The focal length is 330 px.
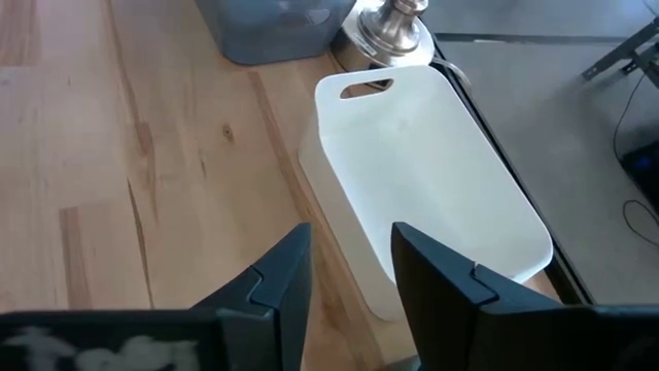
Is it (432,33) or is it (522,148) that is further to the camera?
(432,33)

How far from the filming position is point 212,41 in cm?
33.9

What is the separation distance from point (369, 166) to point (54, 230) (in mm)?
255

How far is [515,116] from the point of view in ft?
6.442

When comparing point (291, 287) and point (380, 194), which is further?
point (380, 194)

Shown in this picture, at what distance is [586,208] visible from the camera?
179.9 centimetres

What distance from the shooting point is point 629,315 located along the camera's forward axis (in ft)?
0.121

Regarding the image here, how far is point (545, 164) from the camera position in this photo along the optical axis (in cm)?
185.4

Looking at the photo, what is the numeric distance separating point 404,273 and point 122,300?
0.663ft

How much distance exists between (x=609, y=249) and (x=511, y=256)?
6.436ft

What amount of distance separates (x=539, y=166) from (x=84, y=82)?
206.5 cm

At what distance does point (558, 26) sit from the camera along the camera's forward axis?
8.855 ft

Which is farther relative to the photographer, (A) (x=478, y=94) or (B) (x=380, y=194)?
(A) (x=478, y=94)

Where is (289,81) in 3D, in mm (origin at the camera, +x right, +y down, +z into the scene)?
(-39, -106, 350)

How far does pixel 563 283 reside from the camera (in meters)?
0.338

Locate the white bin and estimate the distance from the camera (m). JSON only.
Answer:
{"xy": [431, 186], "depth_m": 0.341}

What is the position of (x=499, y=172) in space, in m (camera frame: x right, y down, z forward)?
(0.144, -0.009, 0.280)

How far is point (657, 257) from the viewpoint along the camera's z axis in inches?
71.04
